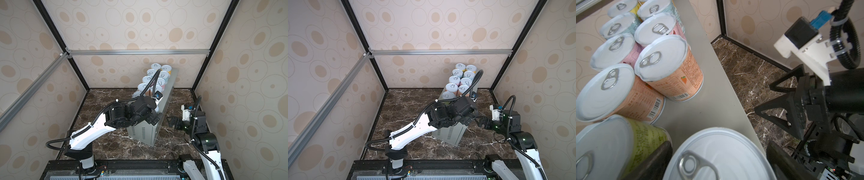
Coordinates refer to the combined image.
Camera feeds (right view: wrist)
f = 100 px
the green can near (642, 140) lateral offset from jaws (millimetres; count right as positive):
-75
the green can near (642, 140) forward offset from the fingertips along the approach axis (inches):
0.4
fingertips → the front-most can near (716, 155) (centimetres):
2.4
